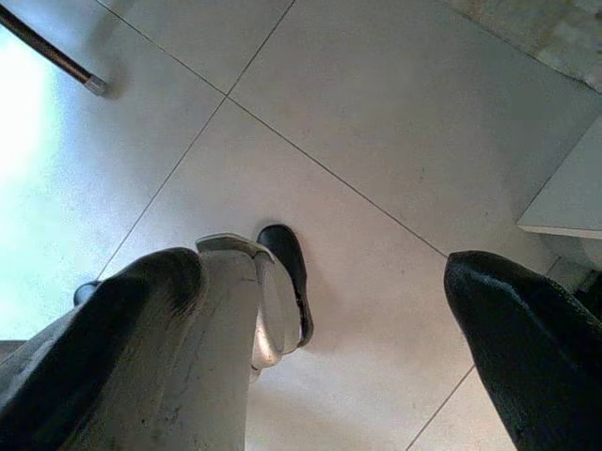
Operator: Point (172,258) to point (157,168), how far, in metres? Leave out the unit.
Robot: 0.576
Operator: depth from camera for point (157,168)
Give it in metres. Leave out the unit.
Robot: 0.624
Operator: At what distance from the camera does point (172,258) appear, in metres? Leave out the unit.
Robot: 0.094
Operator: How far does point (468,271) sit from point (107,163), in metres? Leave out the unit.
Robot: 0.658
